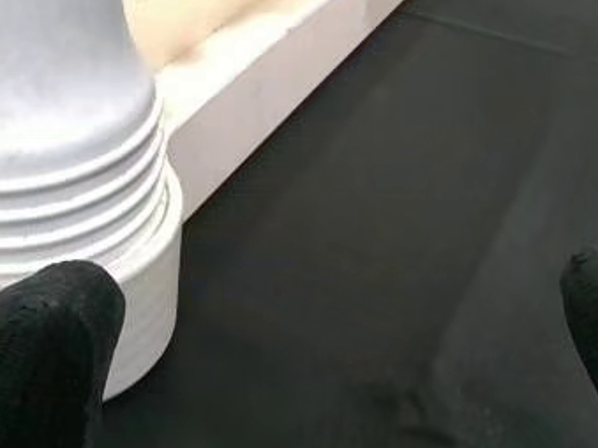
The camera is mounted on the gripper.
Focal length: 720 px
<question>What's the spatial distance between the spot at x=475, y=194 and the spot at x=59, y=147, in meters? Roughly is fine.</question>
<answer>0.15 m.</answer>
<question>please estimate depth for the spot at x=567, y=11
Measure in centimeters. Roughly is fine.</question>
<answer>36 cm.</answer>
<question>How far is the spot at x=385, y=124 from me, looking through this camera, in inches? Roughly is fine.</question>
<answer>10 in.</answer>
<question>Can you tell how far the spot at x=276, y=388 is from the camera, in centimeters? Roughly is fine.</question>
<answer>17 cm.</answer>
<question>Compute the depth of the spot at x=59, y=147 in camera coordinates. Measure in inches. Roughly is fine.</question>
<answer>4 in.</answer>
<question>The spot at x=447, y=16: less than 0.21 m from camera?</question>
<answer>Nope.</answer>
